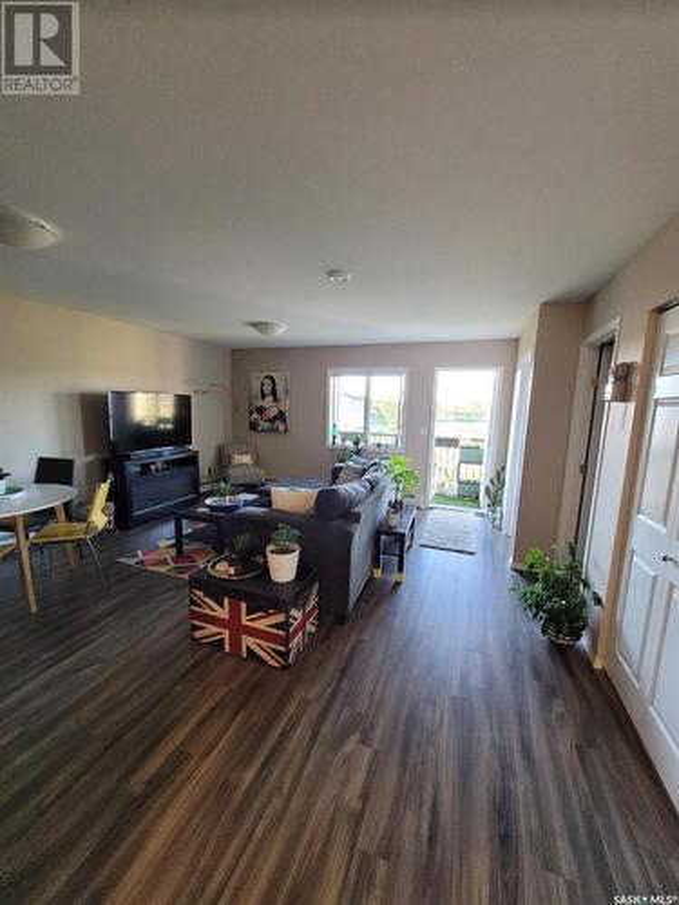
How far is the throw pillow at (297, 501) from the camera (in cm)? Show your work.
Edge pixels: (270, 496), (315, 501)
Actual size ≈ 35.6 cm
Size in the image = √((315 - 270)² + (501 - 496)²) = 45 px
Focal length ≈ 350 px
Distance = focal length × actual size / size in the image = 350 × 35.6 / 45 = 276.9 cm
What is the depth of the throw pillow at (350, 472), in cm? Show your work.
Edge pixels: (348, 461), (339, 484)
Actual size ≈ 27.8 cm
Size in the image = √((348 - 339)² + (484 - 461)²) = 25 px
Distance = focal length × actual size / size in the image = 350 × 27.8 / 25 = 389.2 cm
